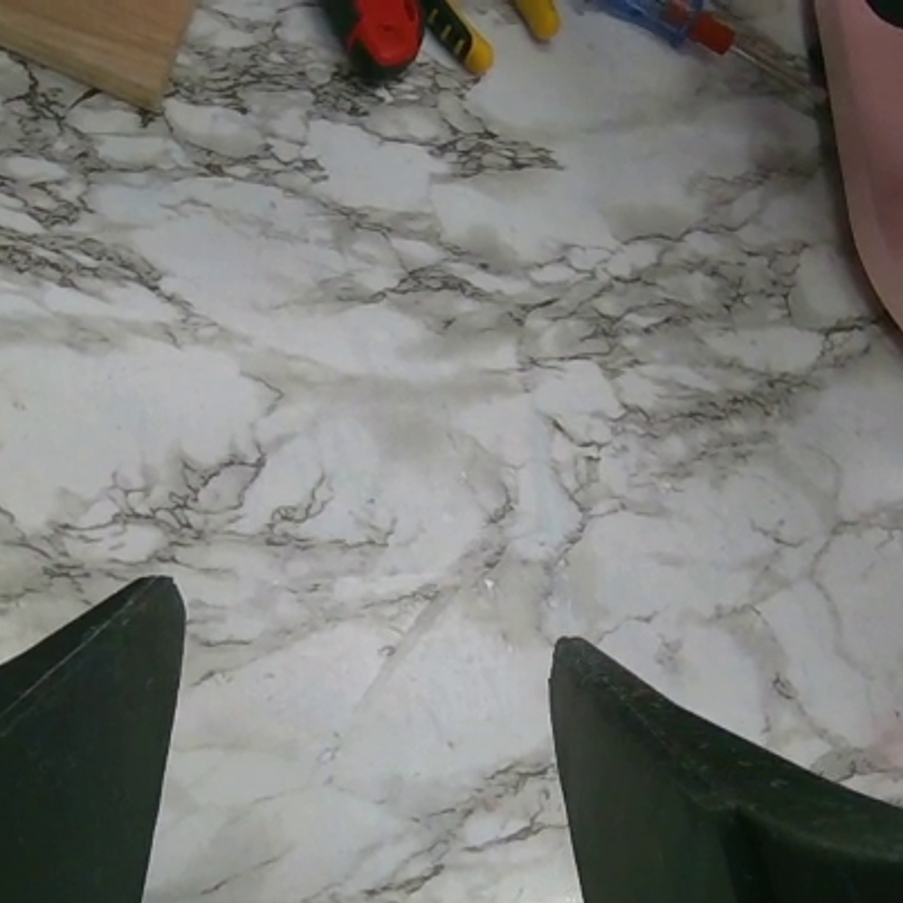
Query: Which side edge, right or left, would the wooden board at (120, 46) leave the frame through if it took the longest horizontal path out?
Result: right
Query: Of the two upright gridlines in a rule-of-thirds overlay, which one, right or left, is more distant from the wooden board at (120, 46)?
Result: right
